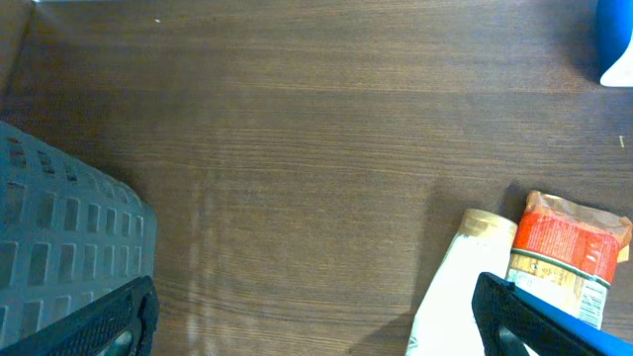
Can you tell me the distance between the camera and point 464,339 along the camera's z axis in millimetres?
295

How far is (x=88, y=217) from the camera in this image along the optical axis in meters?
0.257

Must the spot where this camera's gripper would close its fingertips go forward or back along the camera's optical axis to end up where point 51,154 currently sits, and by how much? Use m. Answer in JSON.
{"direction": "forward", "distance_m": 0.141}

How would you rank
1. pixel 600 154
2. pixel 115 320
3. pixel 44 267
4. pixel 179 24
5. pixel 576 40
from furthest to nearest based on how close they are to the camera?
pixel 179 24 > pixel 576 40 > pixel 600 154 > pixel 44 267 > pixel 115 320

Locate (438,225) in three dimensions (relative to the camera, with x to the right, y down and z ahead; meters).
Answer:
(0.132, 0.051, 0.348)

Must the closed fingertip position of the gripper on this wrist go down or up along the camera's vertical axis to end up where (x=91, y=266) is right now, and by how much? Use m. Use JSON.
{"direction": "down", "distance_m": 0.037}

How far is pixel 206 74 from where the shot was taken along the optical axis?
1.416 feet

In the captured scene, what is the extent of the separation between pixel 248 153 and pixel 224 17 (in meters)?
0.211

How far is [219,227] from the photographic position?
37.7cm

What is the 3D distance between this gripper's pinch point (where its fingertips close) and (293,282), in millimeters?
269

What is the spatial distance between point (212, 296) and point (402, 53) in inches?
14.52

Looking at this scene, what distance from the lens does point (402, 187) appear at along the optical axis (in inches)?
14.29

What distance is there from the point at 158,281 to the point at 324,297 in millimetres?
194

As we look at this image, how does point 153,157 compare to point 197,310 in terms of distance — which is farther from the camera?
point 153,157

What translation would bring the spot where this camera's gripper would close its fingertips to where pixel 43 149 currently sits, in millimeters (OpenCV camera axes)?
(-197, -55, 134)

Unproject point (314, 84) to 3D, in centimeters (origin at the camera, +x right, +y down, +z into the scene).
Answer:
(-0.4, -12.0, 40.8)

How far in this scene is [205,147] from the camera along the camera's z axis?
405mm

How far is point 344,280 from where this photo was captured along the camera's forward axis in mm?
346

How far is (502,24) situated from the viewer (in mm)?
397

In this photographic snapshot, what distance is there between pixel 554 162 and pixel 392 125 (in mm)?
181

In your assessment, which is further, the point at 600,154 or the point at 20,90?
the point at 20,90

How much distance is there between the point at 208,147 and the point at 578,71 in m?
0.452

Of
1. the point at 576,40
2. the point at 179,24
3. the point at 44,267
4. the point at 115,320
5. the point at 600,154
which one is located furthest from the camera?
the point at 179,24

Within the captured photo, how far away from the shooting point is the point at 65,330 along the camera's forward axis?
0.064 meters

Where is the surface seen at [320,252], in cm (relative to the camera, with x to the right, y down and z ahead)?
(0.4, 8.1, 35.6)

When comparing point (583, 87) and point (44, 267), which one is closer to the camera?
point (44, 267)

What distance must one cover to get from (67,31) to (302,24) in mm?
361
